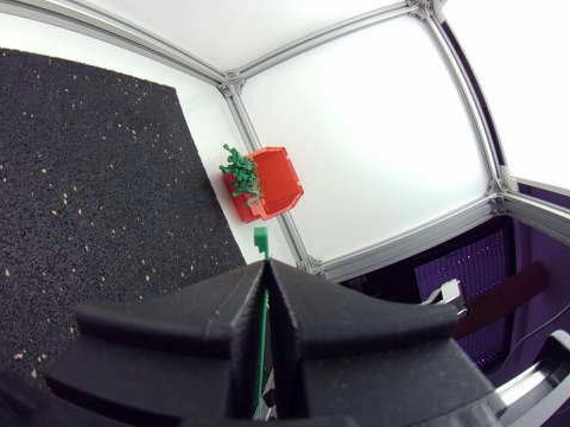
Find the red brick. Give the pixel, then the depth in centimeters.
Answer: no red brick in view
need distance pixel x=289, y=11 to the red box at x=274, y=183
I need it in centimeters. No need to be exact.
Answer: about 48 centimetres
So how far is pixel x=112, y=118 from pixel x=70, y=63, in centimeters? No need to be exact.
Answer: about 10 centimetres
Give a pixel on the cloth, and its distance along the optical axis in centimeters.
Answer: not found
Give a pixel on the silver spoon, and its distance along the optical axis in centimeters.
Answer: silver spoon not visible
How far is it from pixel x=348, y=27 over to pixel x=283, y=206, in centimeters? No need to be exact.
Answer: about 62 centimetres
